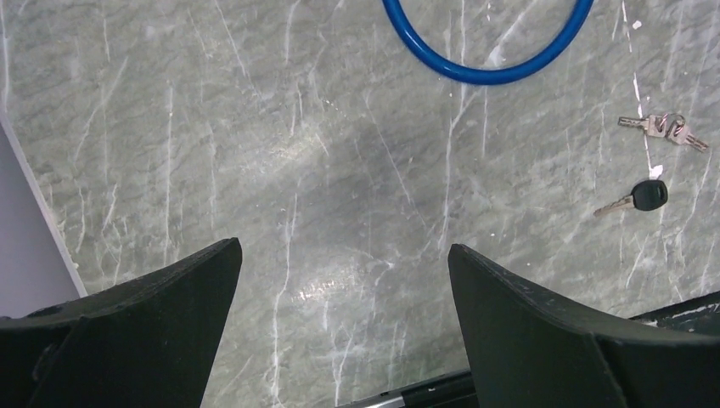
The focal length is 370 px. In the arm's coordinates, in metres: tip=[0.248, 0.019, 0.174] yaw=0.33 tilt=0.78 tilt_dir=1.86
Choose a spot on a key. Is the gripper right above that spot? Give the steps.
Key: at (646, 199)
Spot straight below the gripper: (344, 205)
Offset right in the image ≈ 0.265 m
Offset up in the image ≈ 0.008 m
Image right, in the arm's axes = (cos(yaw), sin(yaw)) = (cos(0.33), sin(0.33)) = (0.946, 0.324)
Image up, in the arm's axes = (-sin(yaw), cos(yaw)) = (-0.324, 0.946)
Move = offset right * image right + offset up * image up = 0.265 * (0.946, 0.324) + 0.008 * (-0.324, 0.946) = (0.248, 0.093) m
Target = tip + move = (0.248, 0.019) + (0.248, 0.093) = (0.496, 0.112) m
Distance to move = sqrt(0.248^2 + 0.093^2) = 0.265 m
Lined up (within 0.02 m)? 0.265 >= 0.02, so no
